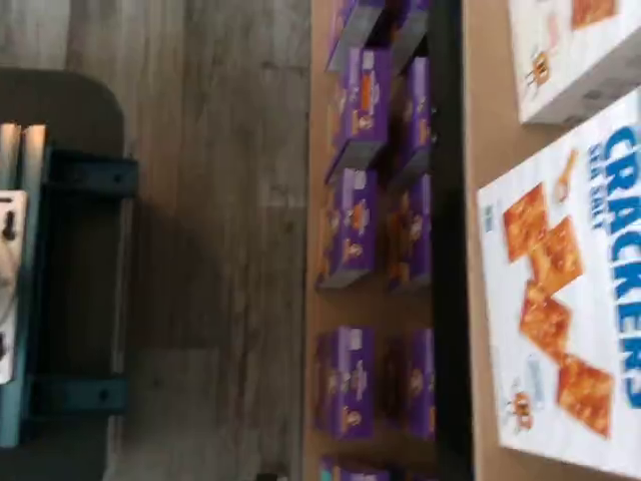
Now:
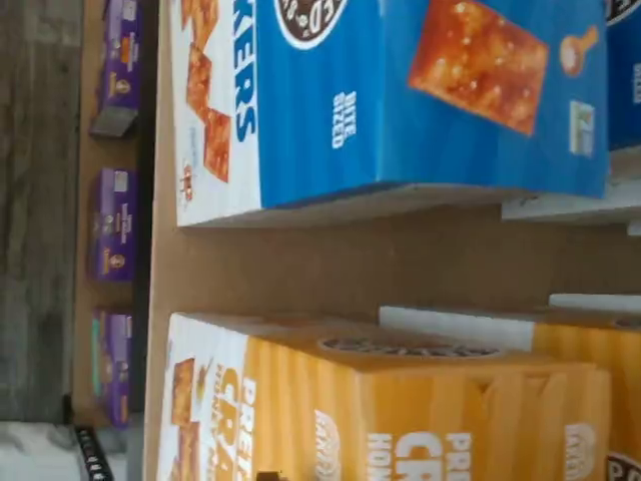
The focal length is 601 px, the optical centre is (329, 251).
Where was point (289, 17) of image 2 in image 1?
out of view
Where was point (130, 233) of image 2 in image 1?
[366, 389]
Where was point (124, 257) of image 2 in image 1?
[360, 413]
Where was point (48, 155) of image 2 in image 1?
[277, 307]
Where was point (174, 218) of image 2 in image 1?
[500, 438]
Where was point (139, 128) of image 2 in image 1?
[437, 331]
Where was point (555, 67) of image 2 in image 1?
out of view
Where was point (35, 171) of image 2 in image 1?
[266, 323]
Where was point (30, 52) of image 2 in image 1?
[262, 217]
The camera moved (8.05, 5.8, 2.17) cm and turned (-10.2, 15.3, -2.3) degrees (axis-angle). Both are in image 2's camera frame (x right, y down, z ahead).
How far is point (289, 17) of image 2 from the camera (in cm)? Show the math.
Same point in image 1: out of view, so can't triangulate
Estimated depth ≈ 18.2 cm
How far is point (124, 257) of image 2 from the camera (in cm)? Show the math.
Same point in image 1: (360, 413)
Lens distortion: small
With the camera's turn undone = (360, 413) rotated by (10.2, -15.3, 2.3) degrees = (194, 302)
Disparity in x = 194 − 124 = 70 px
Pixels from centre = 194 − 329 = -135 px
Depth = (focal length × move right − pixels from centre × move ahead) ÷ disparity = (601 × 8.05 − (-135) × 2.17) ÷ 70 = (4838.05 − (-292.95)) ÷ 70 = 5131 ÷ 70 = 73.3 cm
